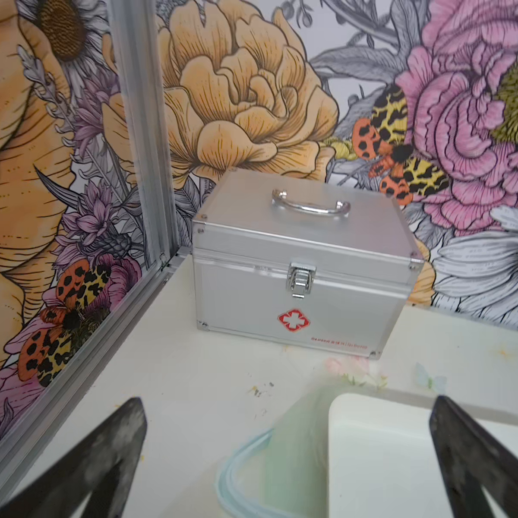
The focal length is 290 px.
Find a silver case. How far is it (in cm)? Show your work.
Pixel: (255, 238)
Edges: (193, 244), (415, 281)
Size in the image = sqrt((415 - 193)^2 + (281 - 244)^2) = 225 px
Actual size ≈ 24.6 cm
Distance = focal length * actual size / size in the image = 290 * 24.6 / 225 = 31.7 cm
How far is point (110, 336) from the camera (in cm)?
37.8
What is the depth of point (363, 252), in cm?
30.6
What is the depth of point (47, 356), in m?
0.357
